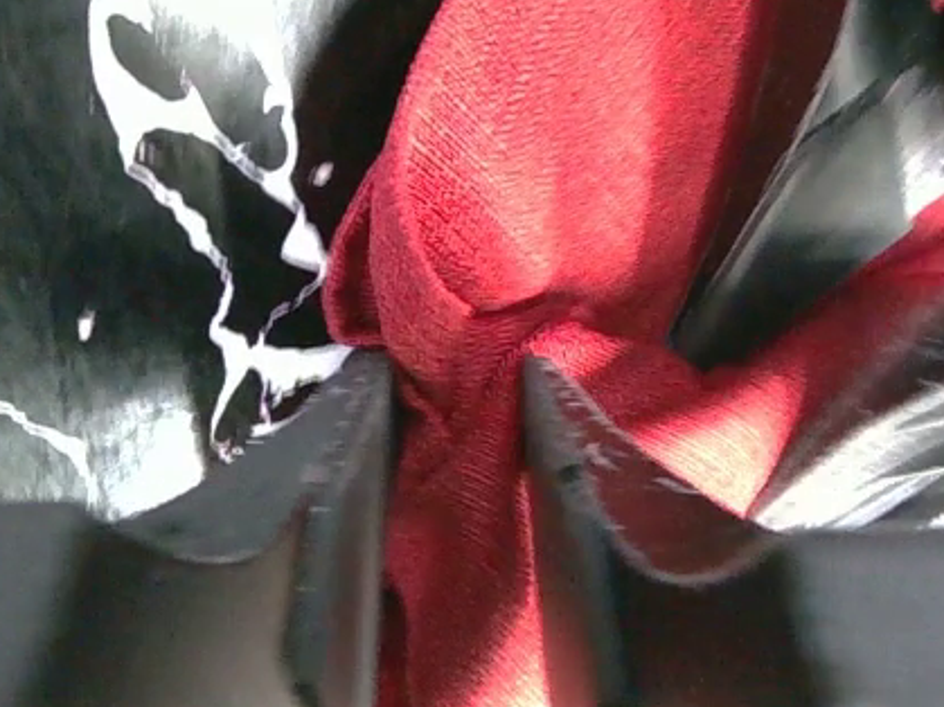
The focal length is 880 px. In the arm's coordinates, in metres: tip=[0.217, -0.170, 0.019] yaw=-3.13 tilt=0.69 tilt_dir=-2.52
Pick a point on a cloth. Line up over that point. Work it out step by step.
Cloth: pixel (532, 215)
Spot straight below the gripper: (462, 371)
Gap right in the image ≈ 0.016 m
Gap up in the image ≈ 0.024 m
Image right, in the arm's axes = (cos(yaw), sin(yaw)) = (cos(-3.13), sin(-3.13)) = (-1.000, -0.012)
Image up, in the arm's axes = (-sin(yaw), cos(yaw)) = (0.012, -1.000)
Move = gap right × image right + gap up × image up = 0.016 × (-1.000, -0.012) + 0.024 × (0.012, -1.000) = (-0.016, -0.024) m
Target = tip + move = (0.217, -0.170) + (-0.016, -0.024) = (0.201, -0.194) m
Distance to move = √((-0.016)² + (-0.024)²) = 0.029 m
Lined up to begin with (within 0.02 m)? 0.029 ≥ 0.02, so no
